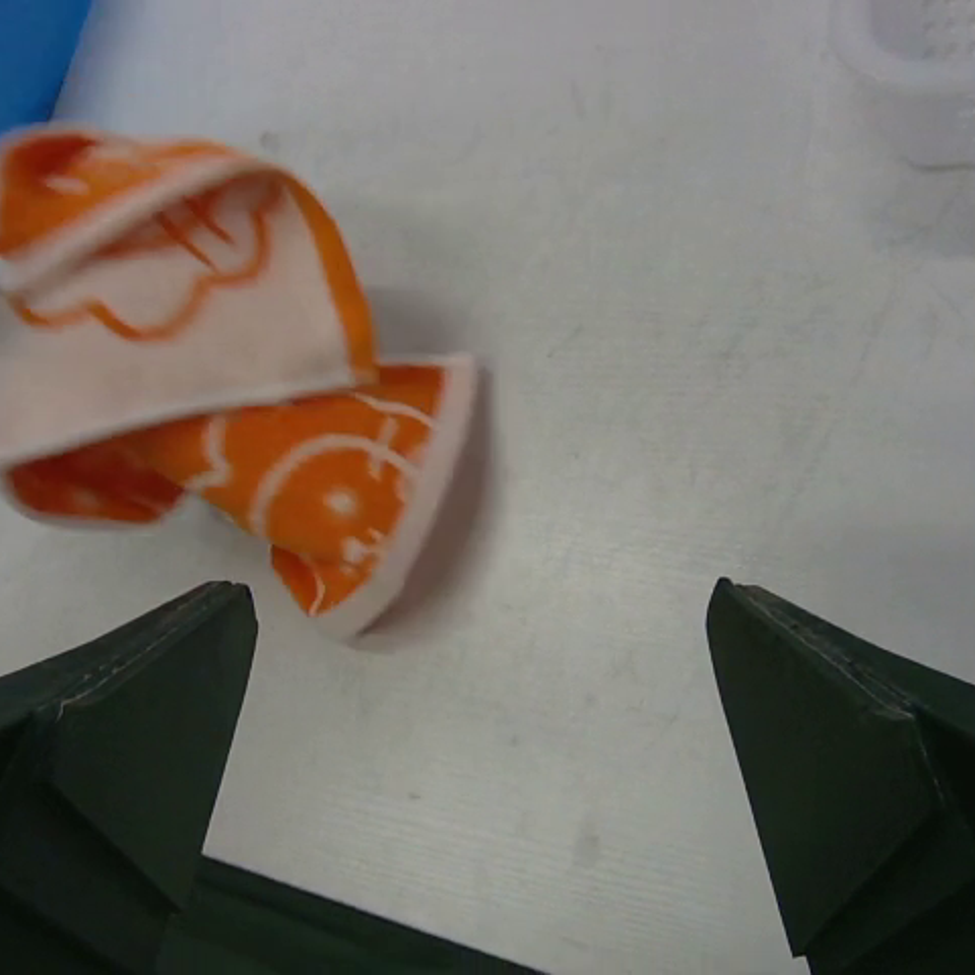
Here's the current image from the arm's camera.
Which way is the towel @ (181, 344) from the fingertips, left or right, and how far? Tell me briefly.
=> 12.7 cm left to line up with the towel.
how far till the fingertips are even with the towel
Tell me briefly.
=> Close to 18.7 cm.
